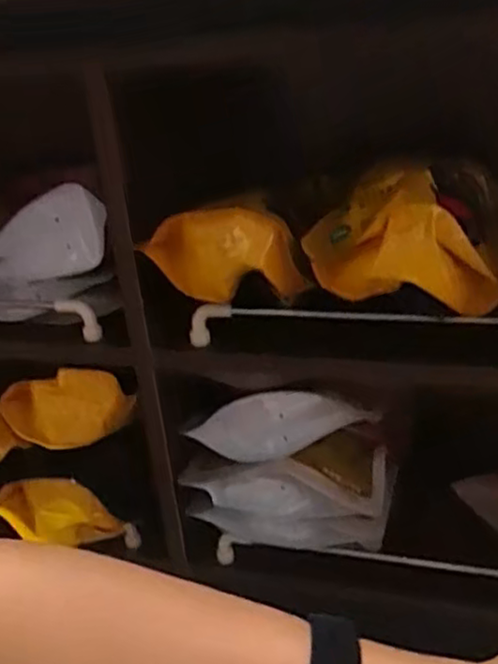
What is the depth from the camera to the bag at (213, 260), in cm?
45.9
